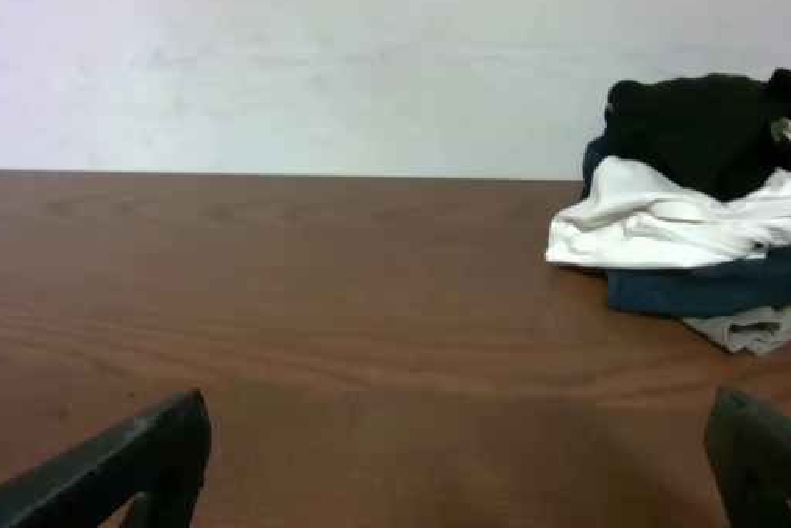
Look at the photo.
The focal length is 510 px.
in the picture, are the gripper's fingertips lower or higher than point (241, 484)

Higher

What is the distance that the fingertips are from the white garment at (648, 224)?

Roughly 32.8 centimeters

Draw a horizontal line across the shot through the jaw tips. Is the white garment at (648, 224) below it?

No

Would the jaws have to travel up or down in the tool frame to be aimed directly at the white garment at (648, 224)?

Down

